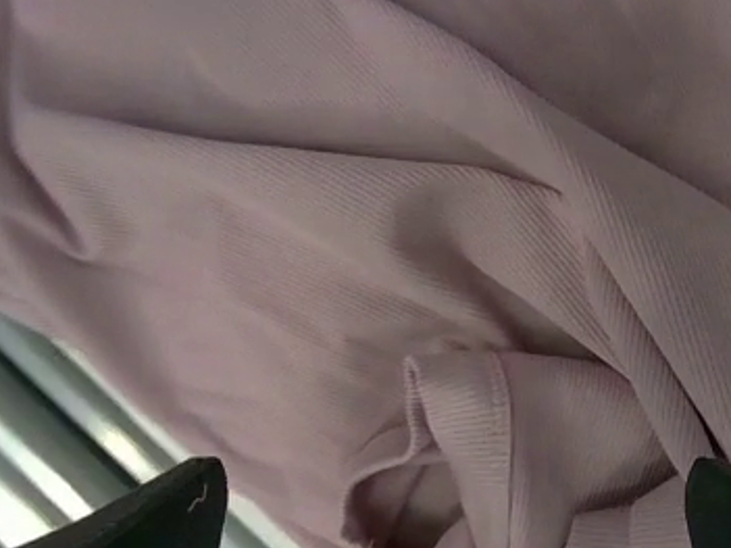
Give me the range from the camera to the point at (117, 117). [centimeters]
26
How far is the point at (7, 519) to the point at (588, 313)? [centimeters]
23
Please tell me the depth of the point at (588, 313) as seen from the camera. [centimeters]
22
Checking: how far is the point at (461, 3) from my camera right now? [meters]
0.24
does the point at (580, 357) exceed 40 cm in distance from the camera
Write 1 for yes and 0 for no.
0
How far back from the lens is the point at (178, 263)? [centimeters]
27
